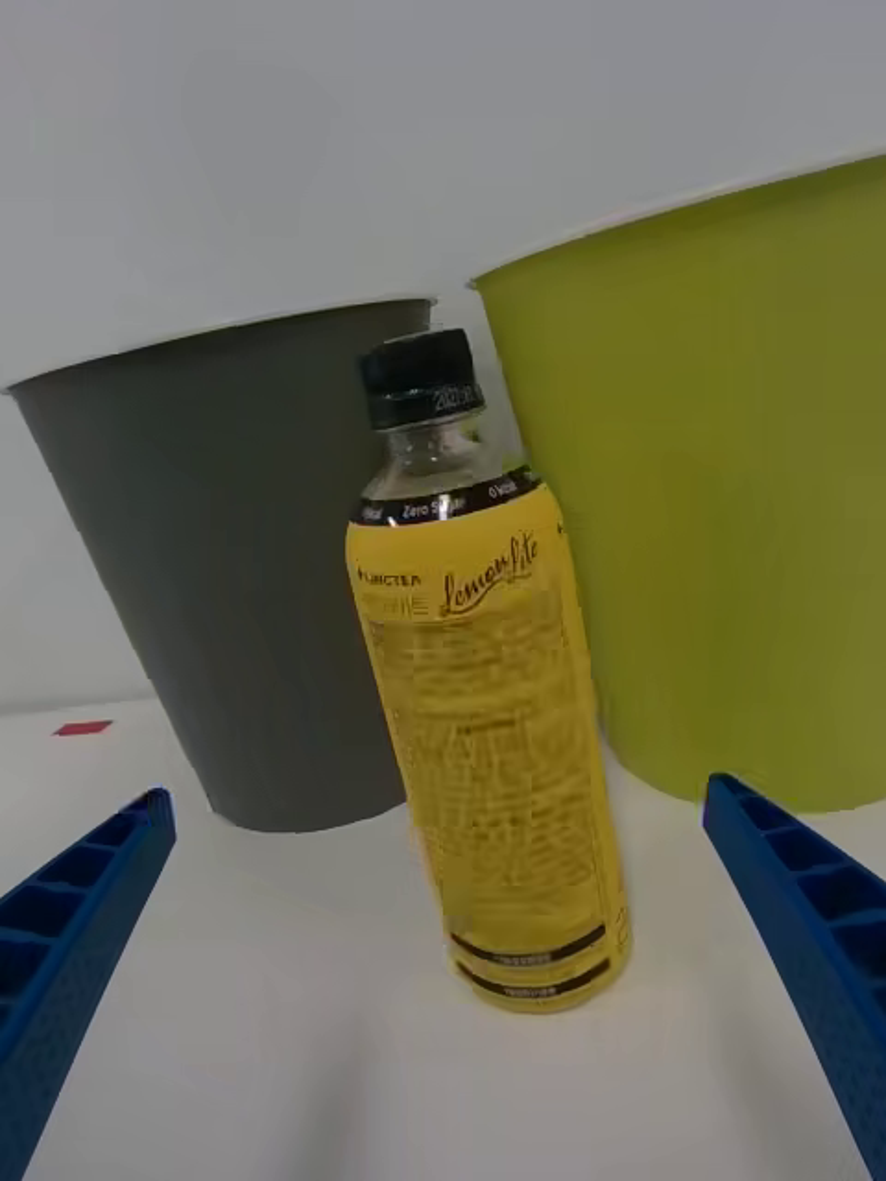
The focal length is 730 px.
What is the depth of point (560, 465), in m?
0.28
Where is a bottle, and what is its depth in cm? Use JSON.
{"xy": [469, 609], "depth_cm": 18.4}
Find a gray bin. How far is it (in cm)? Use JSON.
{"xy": [216, 506], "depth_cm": 28.1}
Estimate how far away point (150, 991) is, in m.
0.27
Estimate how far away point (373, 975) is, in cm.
25.7
